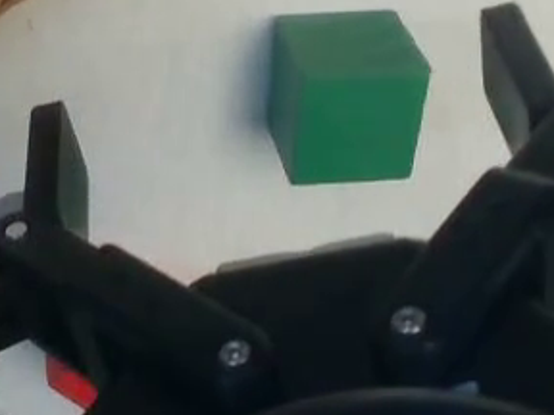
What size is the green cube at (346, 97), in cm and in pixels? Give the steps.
Actual size ≈ 6.7 cm
Opposite edges: (342, 11), (350, 180)
Apparent size = √((350 - 342)² + (180 - 11)²) = 169 px
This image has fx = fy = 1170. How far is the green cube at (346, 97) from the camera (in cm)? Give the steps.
Depth = focal length · actual size / apparent size = 1170 · 6.7 / 169 = 46.4 cm
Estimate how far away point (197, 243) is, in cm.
53.0
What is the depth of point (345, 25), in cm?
45.6
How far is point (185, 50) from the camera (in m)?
0.469
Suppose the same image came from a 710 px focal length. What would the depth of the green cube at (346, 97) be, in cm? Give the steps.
Depth = focal length · actual size / apparent size = 710 · 6.7 / 169 = 28.1 cm
